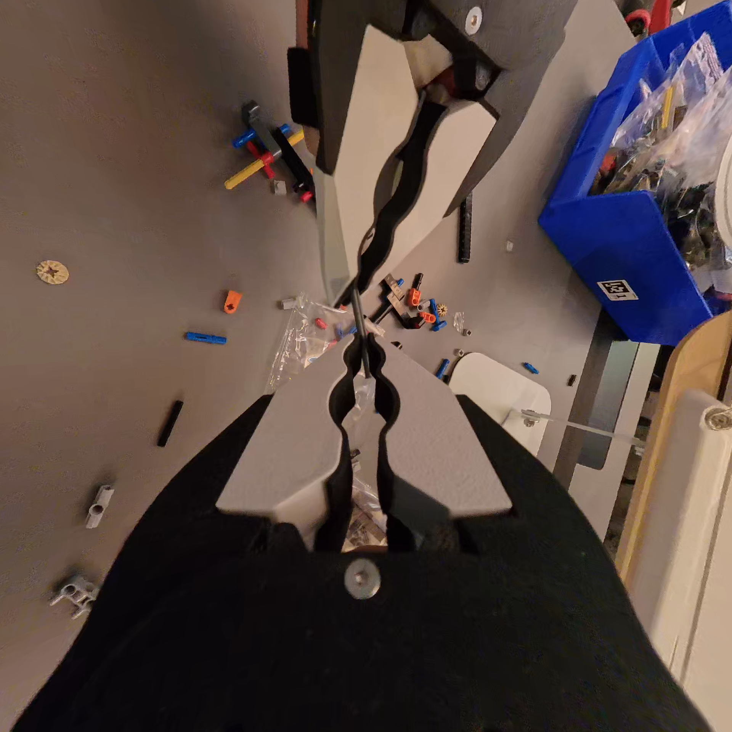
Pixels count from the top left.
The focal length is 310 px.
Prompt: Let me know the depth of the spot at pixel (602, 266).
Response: It's roughly 0.348 m from the lens.

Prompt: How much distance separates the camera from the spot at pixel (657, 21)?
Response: Approximately 0.400 m.

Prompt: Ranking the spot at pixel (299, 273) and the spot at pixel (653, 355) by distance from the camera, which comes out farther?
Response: Farther: the spot at pixel (653, 355)

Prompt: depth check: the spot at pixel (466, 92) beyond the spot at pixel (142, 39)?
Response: No.

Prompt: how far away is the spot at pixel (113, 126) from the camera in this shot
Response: 0.177 m or so.

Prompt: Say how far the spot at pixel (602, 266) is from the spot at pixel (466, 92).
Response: That's roughly 0.323 m.

